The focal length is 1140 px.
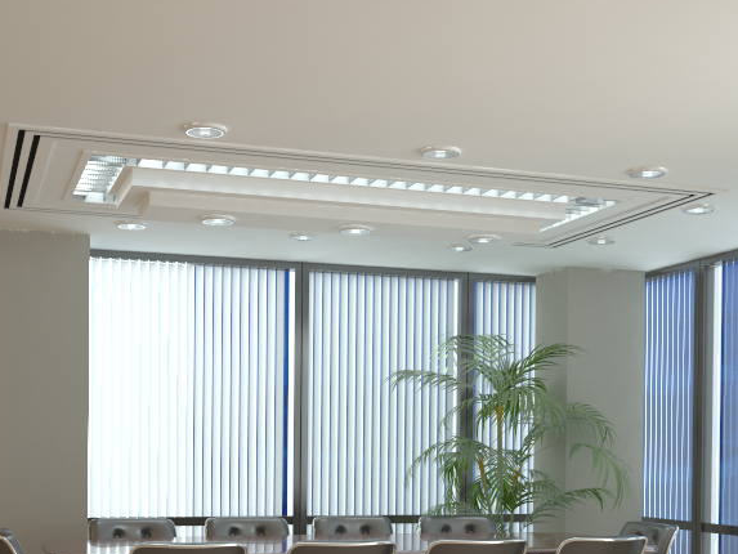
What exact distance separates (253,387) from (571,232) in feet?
10.2

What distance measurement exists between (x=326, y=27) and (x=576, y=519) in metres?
6.56

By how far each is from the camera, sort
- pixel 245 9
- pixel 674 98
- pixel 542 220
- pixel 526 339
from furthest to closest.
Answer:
pixel 526 339, pixel 542 220, pixel 674 98, pixel 245 9

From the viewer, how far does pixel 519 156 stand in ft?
21.9

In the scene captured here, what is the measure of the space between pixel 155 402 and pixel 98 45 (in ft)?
17.3

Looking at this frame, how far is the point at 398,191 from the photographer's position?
752 centimetres

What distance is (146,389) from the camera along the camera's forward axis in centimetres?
972

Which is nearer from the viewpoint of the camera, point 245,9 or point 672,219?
point 245,9

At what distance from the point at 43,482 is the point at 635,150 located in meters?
5.01

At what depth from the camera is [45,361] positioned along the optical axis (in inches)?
343

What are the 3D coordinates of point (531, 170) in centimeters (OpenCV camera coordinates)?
(96, -62, 701)

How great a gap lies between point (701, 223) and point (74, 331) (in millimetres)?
4786

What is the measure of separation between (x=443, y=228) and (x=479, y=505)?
3818 millimetres

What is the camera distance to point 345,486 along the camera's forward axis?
10.3 m

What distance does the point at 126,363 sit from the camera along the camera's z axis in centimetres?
970

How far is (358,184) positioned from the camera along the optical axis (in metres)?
7.37

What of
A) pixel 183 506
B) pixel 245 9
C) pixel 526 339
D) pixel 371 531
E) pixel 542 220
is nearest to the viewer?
pixel 245 9

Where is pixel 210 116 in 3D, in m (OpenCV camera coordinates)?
(-0.80, -0.80, 5.91)

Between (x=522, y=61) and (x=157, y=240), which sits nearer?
(x=522, y=61)

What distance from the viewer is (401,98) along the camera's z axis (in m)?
5.63

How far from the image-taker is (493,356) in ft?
35.6

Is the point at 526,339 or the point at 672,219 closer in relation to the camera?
the point at 672,219

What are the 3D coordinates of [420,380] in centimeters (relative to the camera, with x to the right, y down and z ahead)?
(45, 90, 987)
